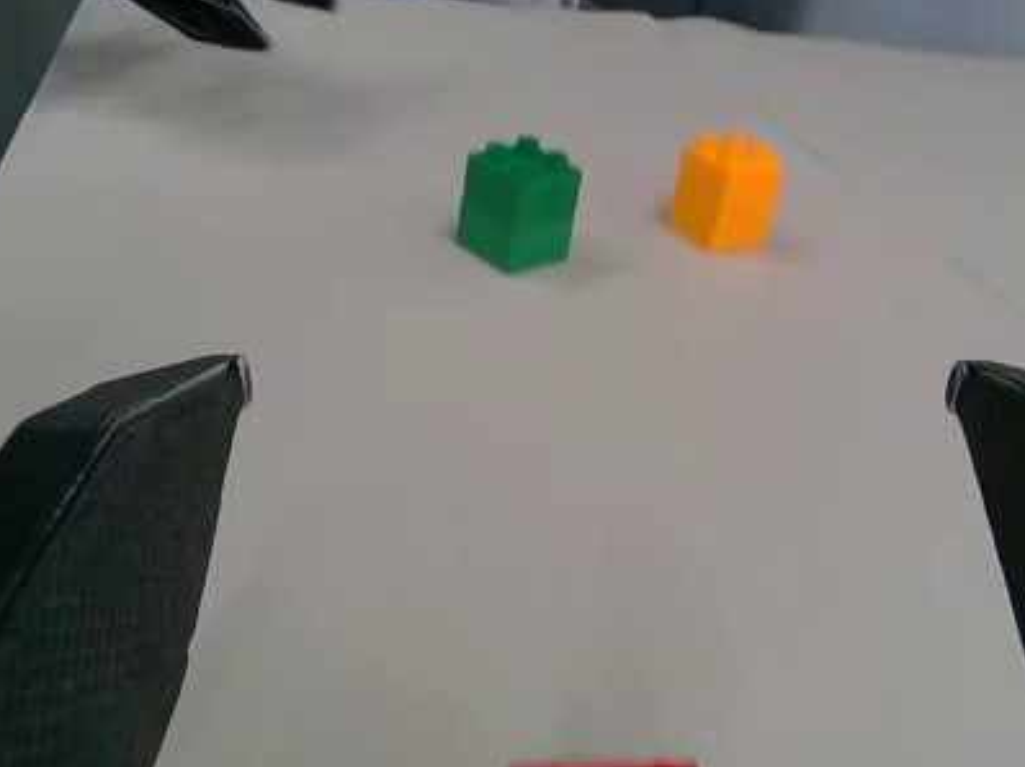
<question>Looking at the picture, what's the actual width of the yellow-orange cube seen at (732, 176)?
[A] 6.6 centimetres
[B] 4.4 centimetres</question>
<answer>B</answer>
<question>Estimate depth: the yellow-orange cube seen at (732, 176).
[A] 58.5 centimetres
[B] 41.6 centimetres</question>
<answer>B</answer>
